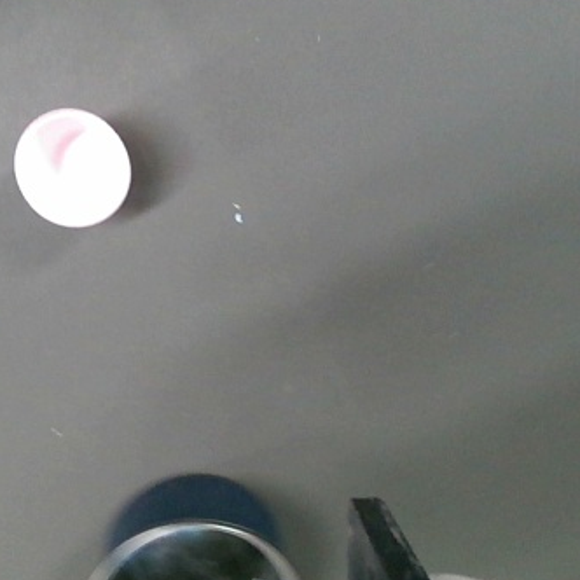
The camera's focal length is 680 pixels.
### What is the depth value of the cup in inches?
19.1 inches

### What's the actual width across the cup in inches?
3.1 inches

